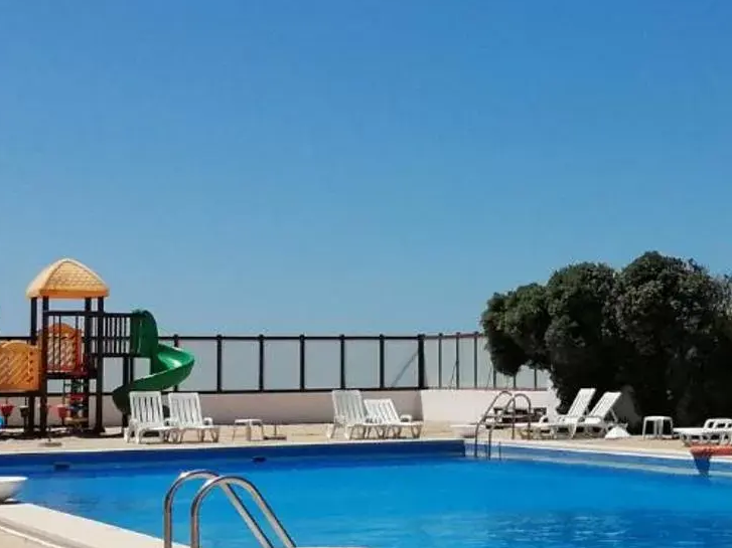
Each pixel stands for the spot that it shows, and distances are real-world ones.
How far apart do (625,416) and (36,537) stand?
16.4 meters

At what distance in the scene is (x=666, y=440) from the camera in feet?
71.1

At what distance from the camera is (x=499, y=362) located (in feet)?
93.1

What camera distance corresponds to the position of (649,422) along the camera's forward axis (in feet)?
75.7

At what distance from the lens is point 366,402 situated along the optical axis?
2488 centimetres

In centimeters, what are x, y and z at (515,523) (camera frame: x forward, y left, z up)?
(1365, -130, -219)

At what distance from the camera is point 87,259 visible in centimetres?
2598

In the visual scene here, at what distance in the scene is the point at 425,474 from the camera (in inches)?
772

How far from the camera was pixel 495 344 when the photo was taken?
2827 centimetres

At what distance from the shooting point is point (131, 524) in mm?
13797

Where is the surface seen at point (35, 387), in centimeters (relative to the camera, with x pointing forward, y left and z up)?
(2452, 488, -173)

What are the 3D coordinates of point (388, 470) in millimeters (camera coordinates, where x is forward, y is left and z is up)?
(20406, -299, -2541)

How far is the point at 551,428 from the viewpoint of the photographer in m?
23.9
